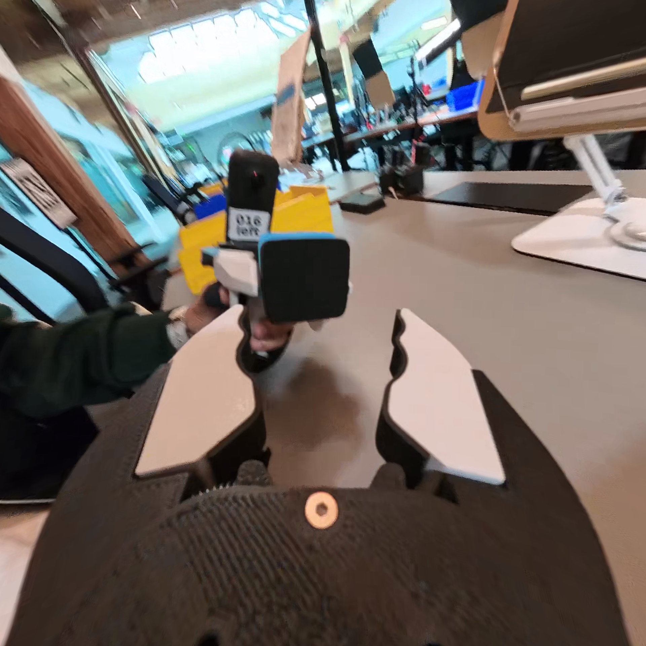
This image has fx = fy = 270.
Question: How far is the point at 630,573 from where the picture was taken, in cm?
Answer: 11.7 cm.

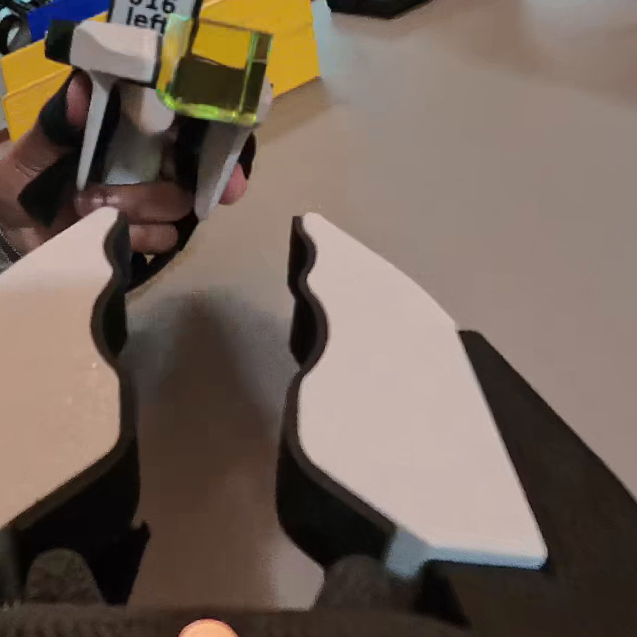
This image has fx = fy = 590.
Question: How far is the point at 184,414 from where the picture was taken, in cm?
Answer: 26.5 cm.

